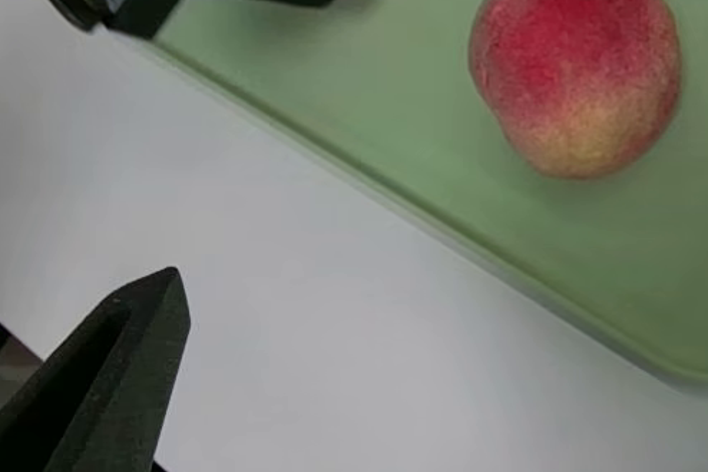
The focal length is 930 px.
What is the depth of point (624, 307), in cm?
33.4
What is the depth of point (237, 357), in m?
0.382
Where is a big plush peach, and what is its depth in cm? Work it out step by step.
Position in the image: (571, 52)
Endpoints: (494, 111), (667, 7)
Span in the image = √((667 - 494)² + (111 - 7)²) = 202 px
Physical span ≈ 6.6 cm
Distance from the camera = focal length × physical span / span in the image = 930 × 6.6 / 202 = 30.4 cm
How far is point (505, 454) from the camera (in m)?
0.338
